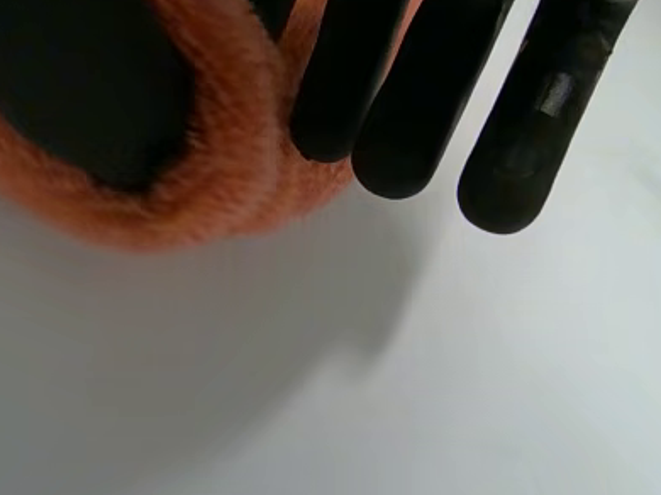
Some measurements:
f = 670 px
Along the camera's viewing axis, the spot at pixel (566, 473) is sixteen centimetres out.
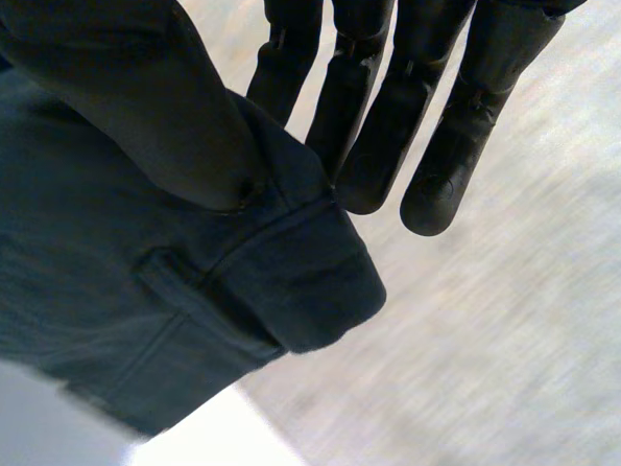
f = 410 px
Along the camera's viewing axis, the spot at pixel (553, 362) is fifty-two centimetres out.
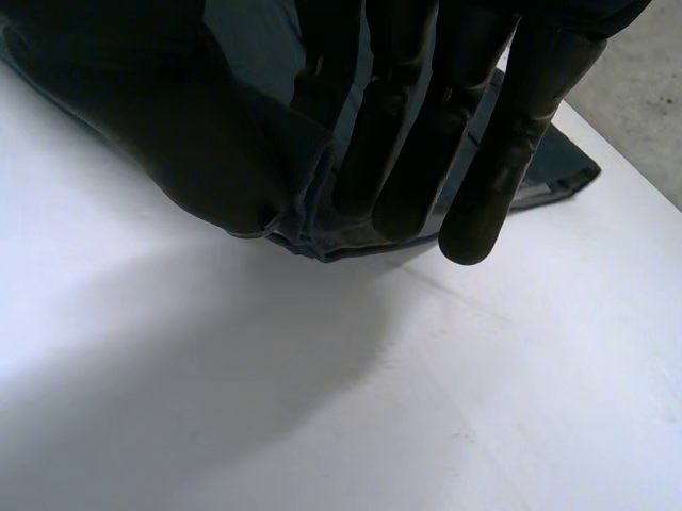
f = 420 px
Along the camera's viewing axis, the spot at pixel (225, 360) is fifteen centimetres out.
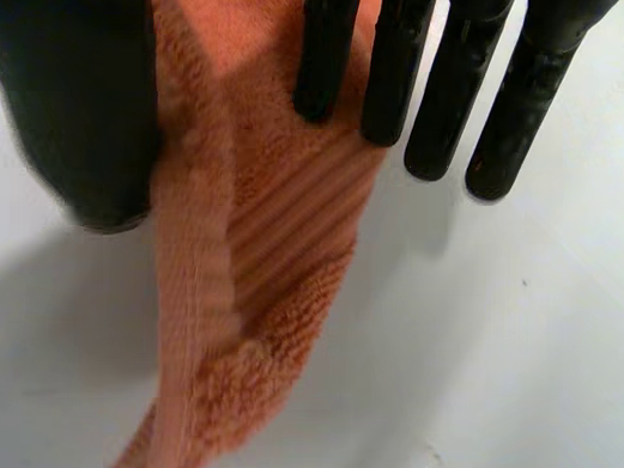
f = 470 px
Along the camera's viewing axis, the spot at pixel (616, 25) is twenty-nine centimetres out.
